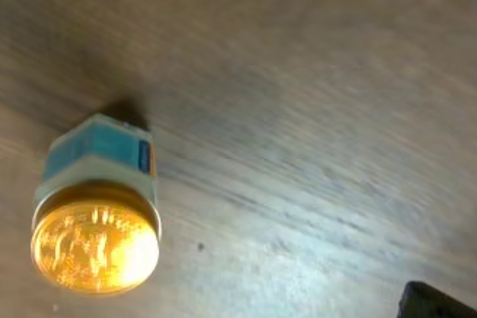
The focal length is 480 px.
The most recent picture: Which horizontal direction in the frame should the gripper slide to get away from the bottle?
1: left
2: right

2

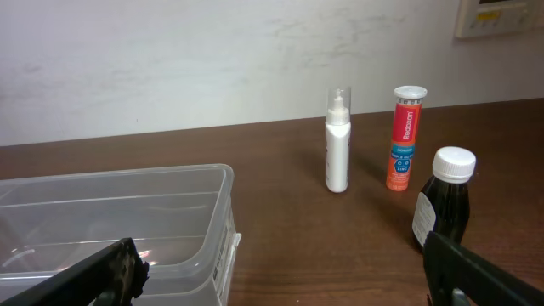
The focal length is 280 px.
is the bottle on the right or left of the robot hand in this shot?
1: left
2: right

2

